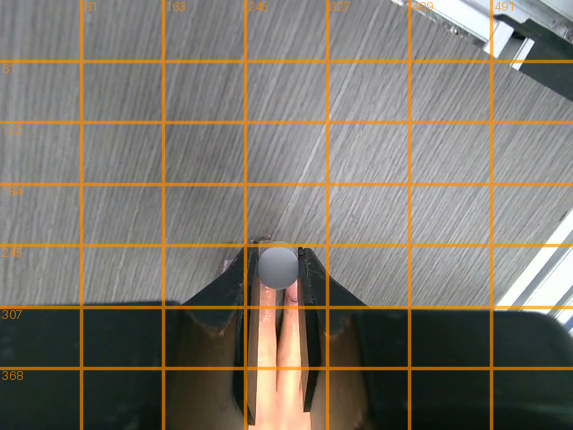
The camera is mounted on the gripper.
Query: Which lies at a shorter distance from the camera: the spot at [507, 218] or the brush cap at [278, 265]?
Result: the brush cap at [278, 265]
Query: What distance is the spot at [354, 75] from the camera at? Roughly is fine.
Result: around 16 cm
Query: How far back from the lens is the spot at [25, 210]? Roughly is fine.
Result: around 17 cm
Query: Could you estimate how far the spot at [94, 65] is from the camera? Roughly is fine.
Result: around 15 cm
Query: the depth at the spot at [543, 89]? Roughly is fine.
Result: around 17 cm
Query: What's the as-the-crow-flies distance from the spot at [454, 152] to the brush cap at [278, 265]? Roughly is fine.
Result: around 11 cm
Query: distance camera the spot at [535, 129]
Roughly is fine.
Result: around 18 cm
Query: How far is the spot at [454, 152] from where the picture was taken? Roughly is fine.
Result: around 18 cm
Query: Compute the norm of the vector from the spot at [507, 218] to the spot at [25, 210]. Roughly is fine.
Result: around 25 cm
